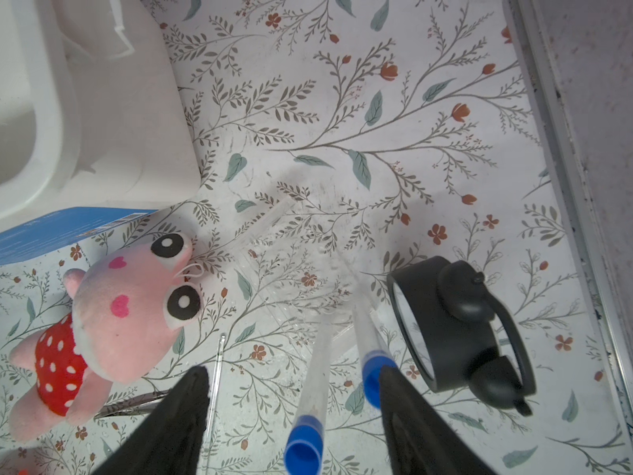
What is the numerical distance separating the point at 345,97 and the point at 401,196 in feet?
0.35

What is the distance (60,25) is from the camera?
11.4cm

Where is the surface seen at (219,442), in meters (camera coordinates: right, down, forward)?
(-0.106, 0.207, 0.284)

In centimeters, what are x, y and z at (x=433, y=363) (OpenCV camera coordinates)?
(7.4, 7.5, 17.9)

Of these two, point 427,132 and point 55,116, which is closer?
point 55,116

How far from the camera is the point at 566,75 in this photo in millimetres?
282

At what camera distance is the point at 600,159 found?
0.27m

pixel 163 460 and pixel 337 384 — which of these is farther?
pixel 337 384

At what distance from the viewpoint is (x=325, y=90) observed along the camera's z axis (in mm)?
262

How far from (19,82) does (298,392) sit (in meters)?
0.46

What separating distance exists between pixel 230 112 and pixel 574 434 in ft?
1.39

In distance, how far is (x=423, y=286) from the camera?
0.628ft

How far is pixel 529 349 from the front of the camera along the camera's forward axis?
0.839ft

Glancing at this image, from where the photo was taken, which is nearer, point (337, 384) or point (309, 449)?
point (309, 449)

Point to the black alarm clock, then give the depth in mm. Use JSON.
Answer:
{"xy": [459, 325], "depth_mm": 175}

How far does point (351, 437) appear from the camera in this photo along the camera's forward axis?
272mm

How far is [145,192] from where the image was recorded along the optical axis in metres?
0.19

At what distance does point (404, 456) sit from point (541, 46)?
38.2 centimetres

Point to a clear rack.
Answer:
[303,283]
